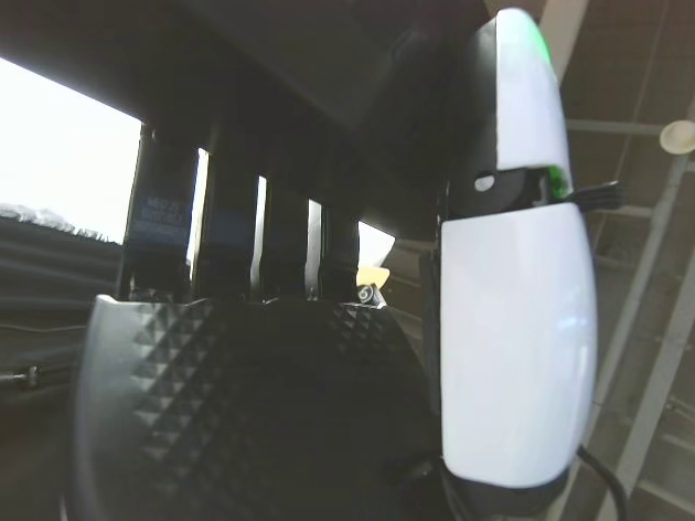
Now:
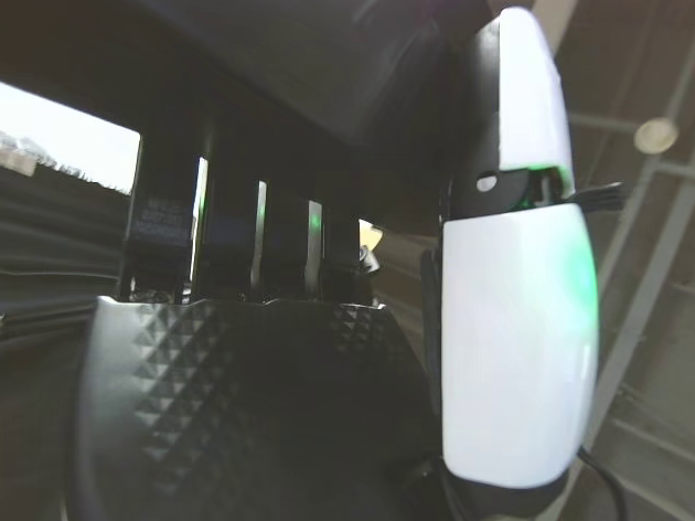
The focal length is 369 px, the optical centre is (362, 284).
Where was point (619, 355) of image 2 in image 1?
[664, 367]
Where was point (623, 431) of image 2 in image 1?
[676, 447]
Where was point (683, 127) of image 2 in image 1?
out of view
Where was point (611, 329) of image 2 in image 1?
[653, 339]
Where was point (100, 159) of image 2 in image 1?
[115, 220]
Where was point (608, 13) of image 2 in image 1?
[620, 17]
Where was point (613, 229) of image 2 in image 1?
[646, 234]
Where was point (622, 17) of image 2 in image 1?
[636, 18]
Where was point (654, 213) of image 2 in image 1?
[689, 215]
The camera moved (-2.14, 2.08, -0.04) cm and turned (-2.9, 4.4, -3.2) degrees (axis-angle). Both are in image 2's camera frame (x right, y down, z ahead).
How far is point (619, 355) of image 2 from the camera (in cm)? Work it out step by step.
Match in image 1: (664, 367)
Lens distortion: too large to triangulate
Depth by eye ~ 201.1 cm
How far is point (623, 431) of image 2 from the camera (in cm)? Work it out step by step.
Match in image 1: (676, 447)
Lens distortion: too large to triangulate
Depth by eye ~ 216.8 cm
